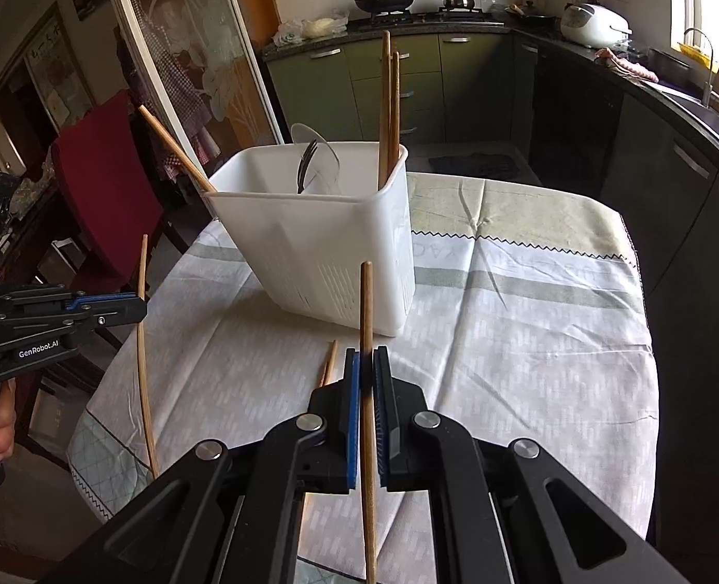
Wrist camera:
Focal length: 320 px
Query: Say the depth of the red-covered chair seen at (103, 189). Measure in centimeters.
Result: 75 centimetres
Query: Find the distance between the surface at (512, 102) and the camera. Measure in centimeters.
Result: 139 centimetres
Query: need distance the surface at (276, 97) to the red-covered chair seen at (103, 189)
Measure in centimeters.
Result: 107 centimetres
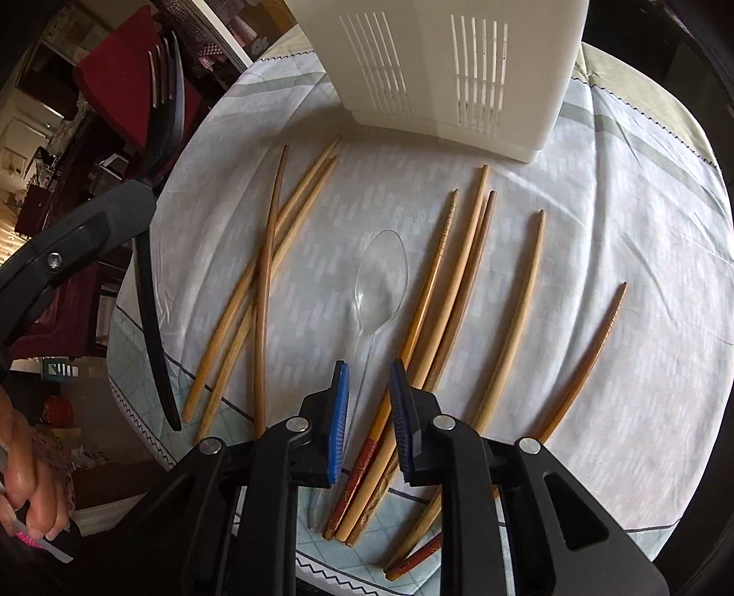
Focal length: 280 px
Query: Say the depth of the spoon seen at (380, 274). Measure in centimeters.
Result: 15 centimetres
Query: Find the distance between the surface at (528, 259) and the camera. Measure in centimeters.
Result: 13 centimetres
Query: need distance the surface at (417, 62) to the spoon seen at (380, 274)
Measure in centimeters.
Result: 12 centimetres
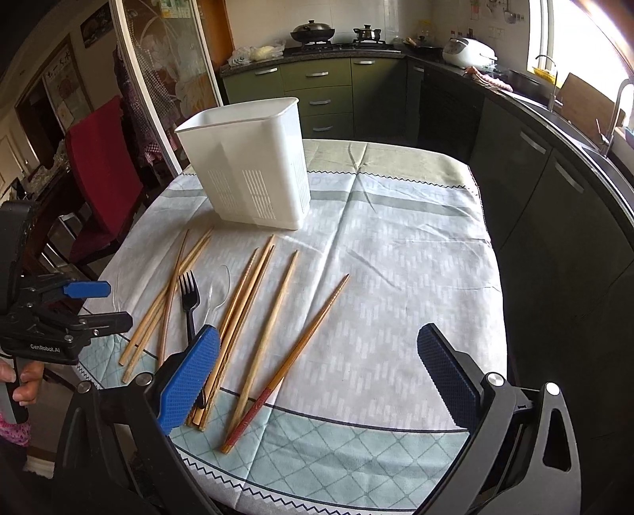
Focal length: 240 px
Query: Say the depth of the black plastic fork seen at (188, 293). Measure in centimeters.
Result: 27 centimetres
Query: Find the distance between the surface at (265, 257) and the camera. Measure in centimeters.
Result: 29 centimetres
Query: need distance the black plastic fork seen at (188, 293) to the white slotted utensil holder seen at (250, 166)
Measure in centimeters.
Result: 17 centimetres
